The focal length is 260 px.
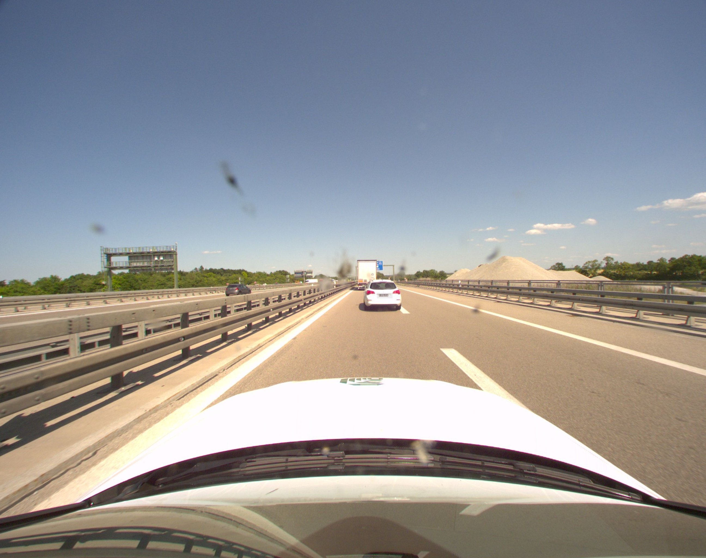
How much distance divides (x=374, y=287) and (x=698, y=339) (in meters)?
9.16

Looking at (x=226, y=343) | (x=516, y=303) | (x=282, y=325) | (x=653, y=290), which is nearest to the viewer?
(x=226, y=343)

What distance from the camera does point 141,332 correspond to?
5926mm

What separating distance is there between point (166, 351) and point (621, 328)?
10.8m

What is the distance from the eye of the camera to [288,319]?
31.7ft

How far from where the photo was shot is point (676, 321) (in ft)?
25.6

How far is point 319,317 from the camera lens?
10511 mm

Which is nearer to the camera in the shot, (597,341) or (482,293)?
(597,341)

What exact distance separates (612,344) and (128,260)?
75.5 meters

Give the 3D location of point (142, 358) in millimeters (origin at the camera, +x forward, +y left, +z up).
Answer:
(3416, 2784, -1036)

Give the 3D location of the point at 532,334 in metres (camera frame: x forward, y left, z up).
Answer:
(6.91, -4.58, -1.47)

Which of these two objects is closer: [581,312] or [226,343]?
[226,343]

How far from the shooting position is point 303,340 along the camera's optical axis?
660 cm

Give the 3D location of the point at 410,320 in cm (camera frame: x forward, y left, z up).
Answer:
(955, -191, -154)

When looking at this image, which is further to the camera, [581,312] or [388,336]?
[581,312]

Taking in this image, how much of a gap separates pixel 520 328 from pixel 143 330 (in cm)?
978

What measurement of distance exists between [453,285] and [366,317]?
1938cm

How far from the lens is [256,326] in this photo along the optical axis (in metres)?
8.29

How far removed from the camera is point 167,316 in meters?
4.19

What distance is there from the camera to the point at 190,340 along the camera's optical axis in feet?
14.5

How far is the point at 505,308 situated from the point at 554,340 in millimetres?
6812

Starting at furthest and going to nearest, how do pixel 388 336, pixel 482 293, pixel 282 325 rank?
1. pixel 482 293
2. pixel 282 325
3. pixel 388 336

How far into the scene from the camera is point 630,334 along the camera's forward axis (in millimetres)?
6790
